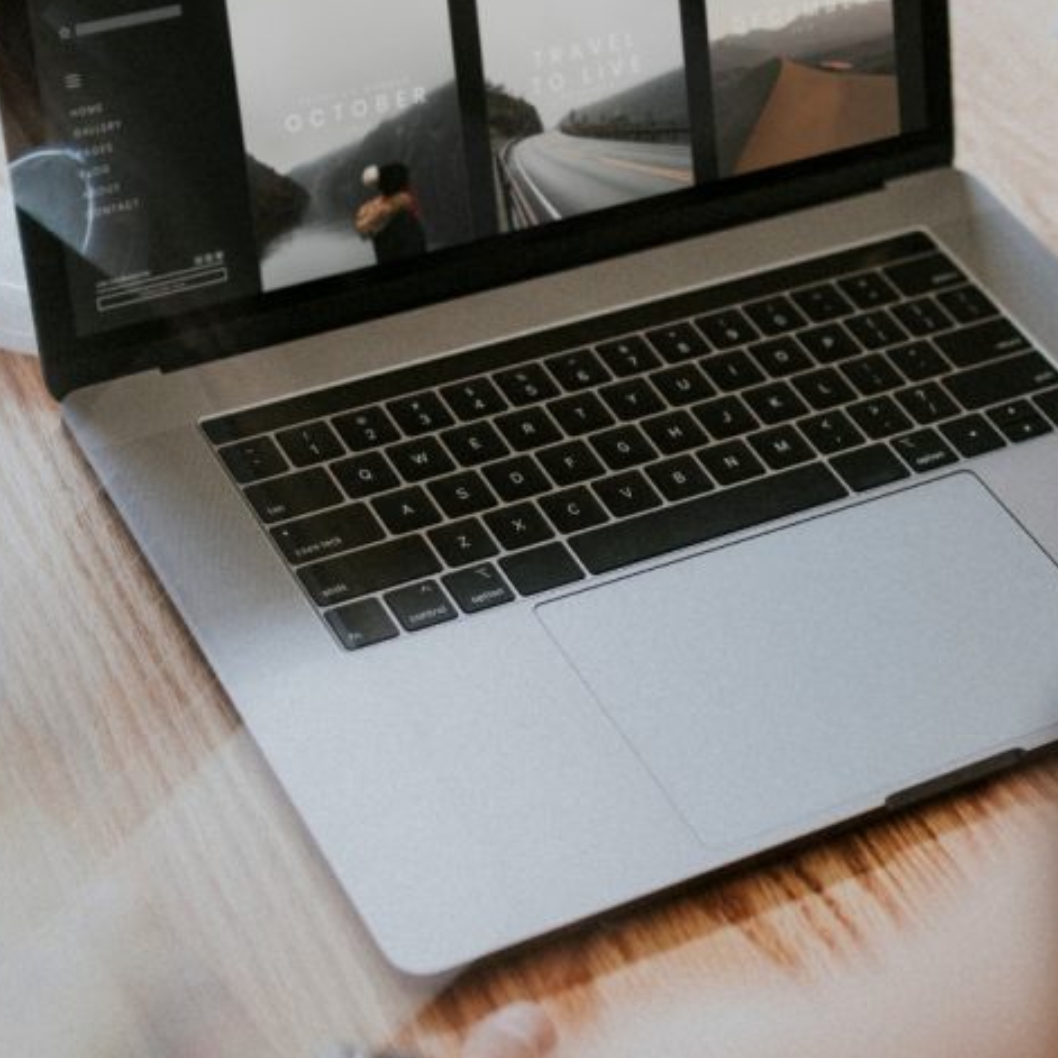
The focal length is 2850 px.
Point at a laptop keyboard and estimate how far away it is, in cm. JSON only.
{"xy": [634, 434], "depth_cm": 92.2}
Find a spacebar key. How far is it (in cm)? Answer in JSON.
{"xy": [706, 517], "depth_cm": 89.9}
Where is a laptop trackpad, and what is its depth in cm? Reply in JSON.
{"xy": [841, 659], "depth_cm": 86.2}
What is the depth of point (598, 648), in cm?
86.1
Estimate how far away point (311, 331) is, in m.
0.946
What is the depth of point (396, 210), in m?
0.946
